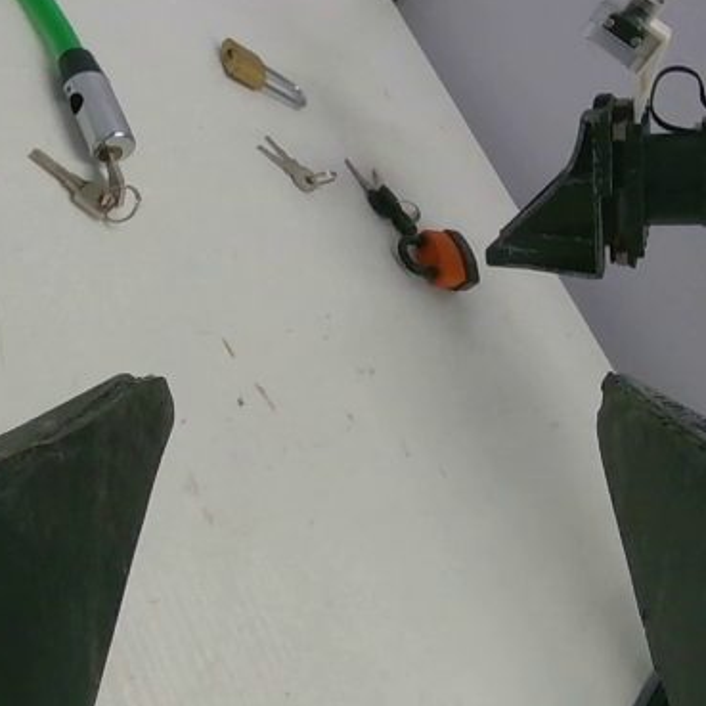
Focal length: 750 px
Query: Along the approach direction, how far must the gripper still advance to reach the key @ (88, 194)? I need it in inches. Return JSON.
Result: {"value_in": 6.4}
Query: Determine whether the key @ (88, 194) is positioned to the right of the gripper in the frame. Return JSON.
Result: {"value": false}
